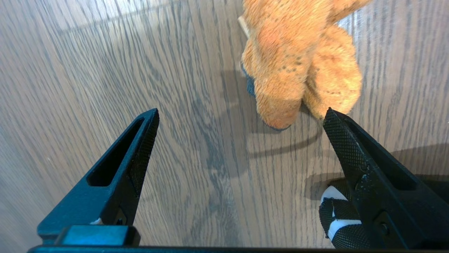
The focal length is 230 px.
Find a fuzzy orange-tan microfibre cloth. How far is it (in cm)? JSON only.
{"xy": [300, 66], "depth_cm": 13.2}
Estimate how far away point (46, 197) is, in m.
0.30
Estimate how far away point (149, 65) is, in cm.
21.0
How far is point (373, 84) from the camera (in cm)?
19.3
